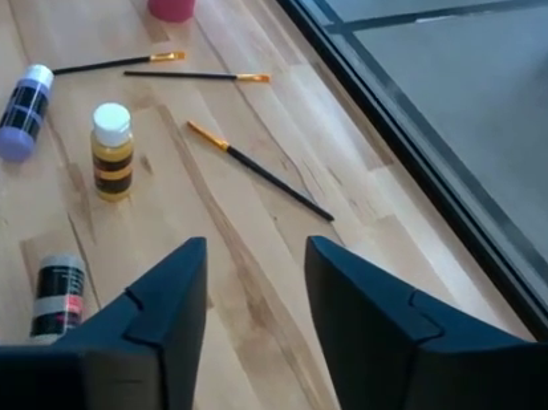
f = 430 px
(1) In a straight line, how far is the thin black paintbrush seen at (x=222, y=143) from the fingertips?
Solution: Distance is 34.6 centimetres.
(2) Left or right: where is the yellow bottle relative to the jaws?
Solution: Should be left.
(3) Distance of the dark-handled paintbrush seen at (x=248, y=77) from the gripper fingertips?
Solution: Distance is 43.2 centimetres.
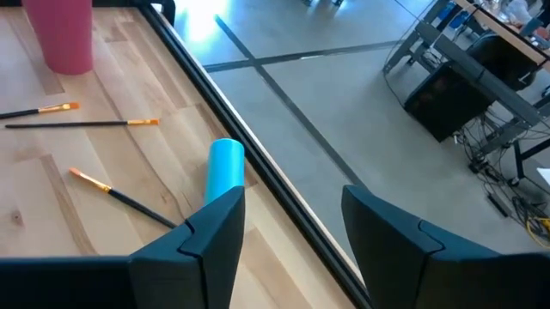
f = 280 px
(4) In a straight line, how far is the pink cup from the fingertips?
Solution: Distance is 40.5 centimetres.
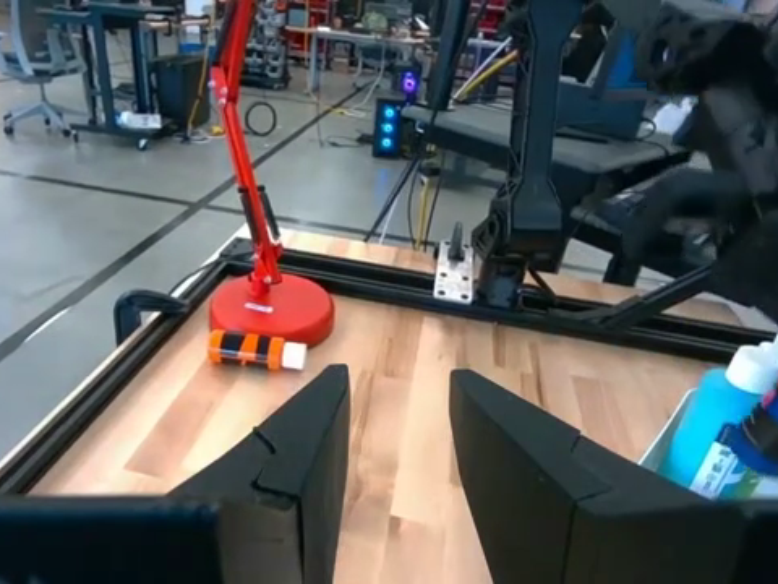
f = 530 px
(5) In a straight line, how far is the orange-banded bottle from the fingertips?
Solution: Distance is 43.8 centimetres.
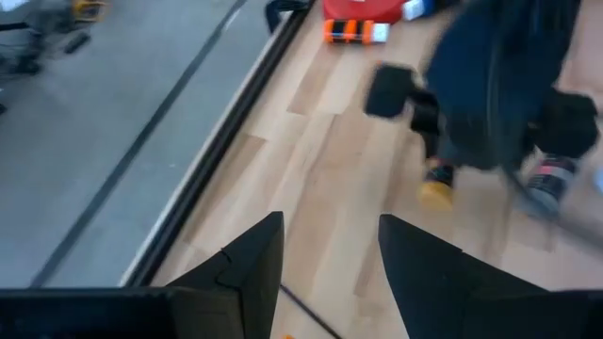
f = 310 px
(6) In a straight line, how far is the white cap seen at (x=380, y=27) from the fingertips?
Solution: Distance is 43.9 centimetres.
